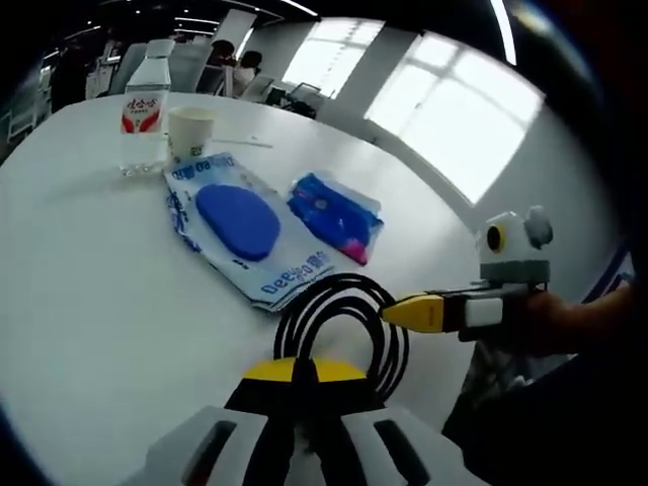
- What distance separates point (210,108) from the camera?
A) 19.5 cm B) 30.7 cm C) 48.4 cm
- C
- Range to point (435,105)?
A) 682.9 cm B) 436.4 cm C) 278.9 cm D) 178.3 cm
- D
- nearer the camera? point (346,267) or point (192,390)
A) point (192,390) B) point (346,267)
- A
